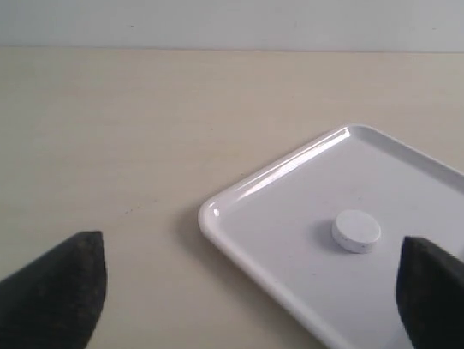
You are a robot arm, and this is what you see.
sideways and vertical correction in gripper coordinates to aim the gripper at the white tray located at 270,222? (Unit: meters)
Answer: Right 0.014m / down 0.118m
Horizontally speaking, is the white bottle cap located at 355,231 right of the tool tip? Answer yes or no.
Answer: Yes
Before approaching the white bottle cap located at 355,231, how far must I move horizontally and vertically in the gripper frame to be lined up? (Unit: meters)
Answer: Right 0.086m / down 0.115m
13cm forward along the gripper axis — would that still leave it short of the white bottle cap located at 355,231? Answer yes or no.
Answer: Yes
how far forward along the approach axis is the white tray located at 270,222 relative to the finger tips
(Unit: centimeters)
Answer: 22.8cm
